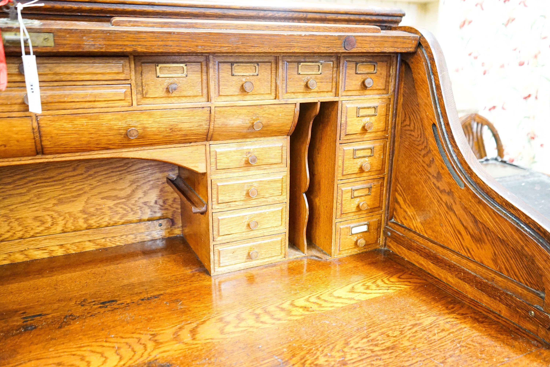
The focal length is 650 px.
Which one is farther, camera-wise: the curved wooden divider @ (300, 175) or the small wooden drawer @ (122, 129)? The curved wooden divider
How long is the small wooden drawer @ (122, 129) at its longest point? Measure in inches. Roughly 10.2 in
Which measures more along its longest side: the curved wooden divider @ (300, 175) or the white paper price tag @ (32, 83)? The curved wooden divider
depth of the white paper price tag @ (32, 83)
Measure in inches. Roughly 36.1 in
